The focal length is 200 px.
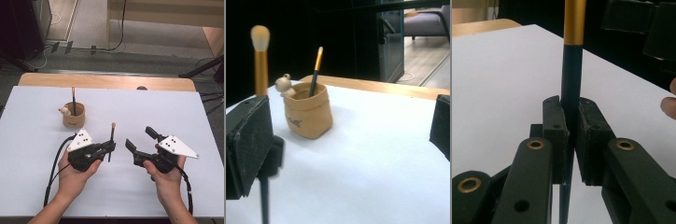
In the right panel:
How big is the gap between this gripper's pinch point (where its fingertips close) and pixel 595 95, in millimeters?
239

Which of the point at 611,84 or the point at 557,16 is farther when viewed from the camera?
the point at 557,16

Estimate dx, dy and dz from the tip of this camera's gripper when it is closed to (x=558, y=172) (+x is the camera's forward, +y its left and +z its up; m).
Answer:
(-0.031, 0.003, -0.018)

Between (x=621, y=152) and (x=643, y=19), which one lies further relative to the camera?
(x=643, y=19)

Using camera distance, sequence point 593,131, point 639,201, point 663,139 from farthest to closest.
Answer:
point 663,139 > point 593,131 > point 639,201

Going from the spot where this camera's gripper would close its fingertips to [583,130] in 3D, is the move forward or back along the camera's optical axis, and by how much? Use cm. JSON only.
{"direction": "back", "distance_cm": 3.0}

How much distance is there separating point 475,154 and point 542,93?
14.4 cm

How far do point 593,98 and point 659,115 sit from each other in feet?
0.382

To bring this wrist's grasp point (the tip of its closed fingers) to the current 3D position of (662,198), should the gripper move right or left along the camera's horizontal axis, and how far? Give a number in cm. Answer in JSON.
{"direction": "right", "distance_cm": 2.4}

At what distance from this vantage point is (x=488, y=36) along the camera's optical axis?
1.321 feet

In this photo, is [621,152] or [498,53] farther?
[498,53]

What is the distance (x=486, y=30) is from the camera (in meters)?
0.474

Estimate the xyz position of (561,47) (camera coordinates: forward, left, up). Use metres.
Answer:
(0.465, 0.006, 0.149)

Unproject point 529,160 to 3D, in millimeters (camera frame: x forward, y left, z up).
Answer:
(65, 11, -16)

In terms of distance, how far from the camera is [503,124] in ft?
0.772

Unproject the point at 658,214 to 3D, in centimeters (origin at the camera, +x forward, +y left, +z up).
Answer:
(4.8, -2.1, -2.3)

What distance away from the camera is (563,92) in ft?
0.316

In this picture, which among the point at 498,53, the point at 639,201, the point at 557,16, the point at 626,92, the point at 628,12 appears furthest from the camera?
the point at 557,16

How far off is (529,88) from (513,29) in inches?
9.36

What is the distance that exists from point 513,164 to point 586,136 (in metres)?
0.031

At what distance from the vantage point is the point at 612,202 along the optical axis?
0.073 m

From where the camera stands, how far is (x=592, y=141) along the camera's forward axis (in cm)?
8.0

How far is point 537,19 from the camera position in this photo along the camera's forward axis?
3.967 ft

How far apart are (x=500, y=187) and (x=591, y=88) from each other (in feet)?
1.018

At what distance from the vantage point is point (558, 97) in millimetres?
114

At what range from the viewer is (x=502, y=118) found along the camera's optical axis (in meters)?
0.242

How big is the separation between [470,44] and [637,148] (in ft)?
1.229
